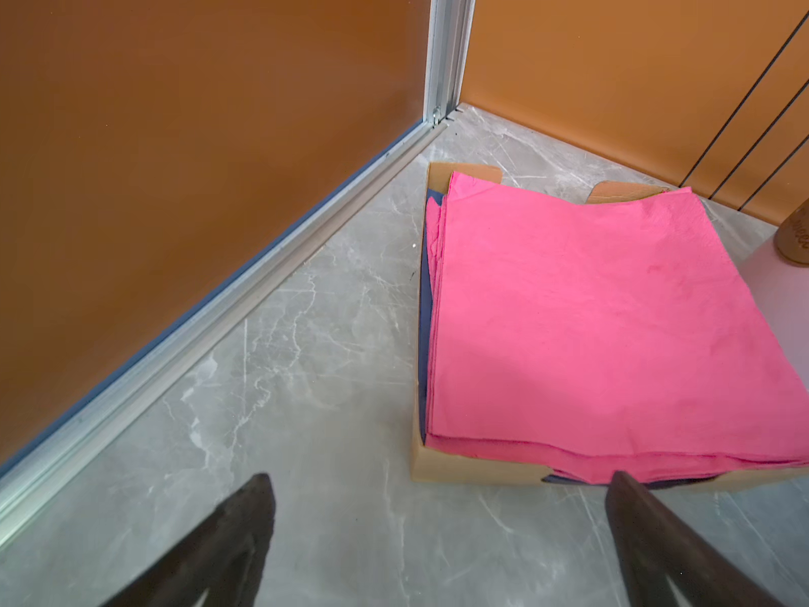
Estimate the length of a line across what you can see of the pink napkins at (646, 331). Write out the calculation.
Real size ≈ 21.1 cm
Edge pixels: (419, 321), (776, 338)
Apparent size = √((776 − 419)² + (338 − 321)²) = 357 px
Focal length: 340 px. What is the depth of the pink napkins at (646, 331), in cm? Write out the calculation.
Distance = focal length × real size ÷ apparent size = 340 × 21.1 ÷ 357 = 20.1 cm
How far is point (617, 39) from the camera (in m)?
0.38
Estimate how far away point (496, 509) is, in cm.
18.6
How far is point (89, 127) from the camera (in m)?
0.17
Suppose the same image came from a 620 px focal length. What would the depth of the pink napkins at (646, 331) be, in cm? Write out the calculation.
Distance = focal length × real size ÷ apparent size = 620 × 21.1 ÷ 357 = 36.6 cm
